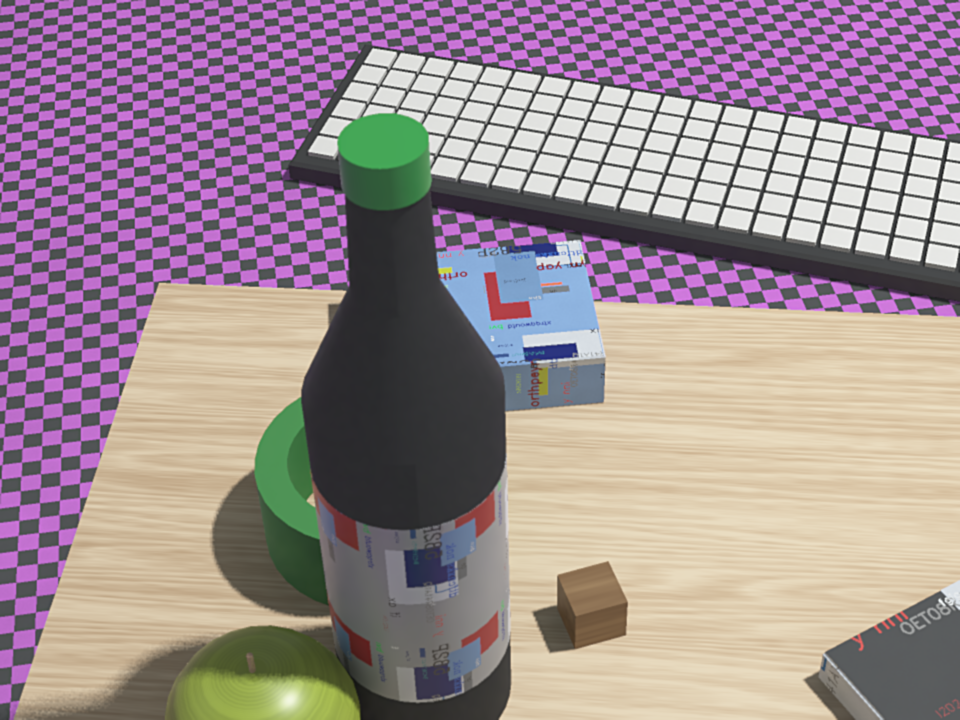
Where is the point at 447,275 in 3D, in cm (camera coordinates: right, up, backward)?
(-1.7, 4.5, -92.1)

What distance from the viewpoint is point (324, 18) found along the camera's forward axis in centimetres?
116.1

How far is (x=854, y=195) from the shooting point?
0.987m

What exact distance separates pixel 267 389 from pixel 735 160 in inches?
12.16

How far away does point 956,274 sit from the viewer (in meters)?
0.941

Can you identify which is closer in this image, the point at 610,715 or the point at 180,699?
the point at 180,699

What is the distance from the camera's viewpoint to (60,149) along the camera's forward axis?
1.065 metres

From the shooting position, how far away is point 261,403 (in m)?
0.903

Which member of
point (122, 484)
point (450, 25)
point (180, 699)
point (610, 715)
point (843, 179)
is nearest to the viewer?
point (180, 699)

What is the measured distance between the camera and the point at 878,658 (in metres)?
0.757

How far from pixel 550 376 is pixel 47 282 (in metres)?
0.300

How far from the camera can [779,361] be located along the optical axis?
91.6cm

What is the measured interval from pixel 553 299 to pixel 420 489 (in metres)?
0.293

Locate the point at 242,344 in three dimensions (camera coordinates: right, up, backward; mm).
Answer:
(-128, 8, -936)

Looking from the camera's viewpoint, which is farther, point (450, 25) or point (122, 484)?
point (450, 25)

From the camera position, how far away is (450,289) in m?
0.913

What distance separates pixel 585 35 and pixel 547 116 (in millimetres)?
116
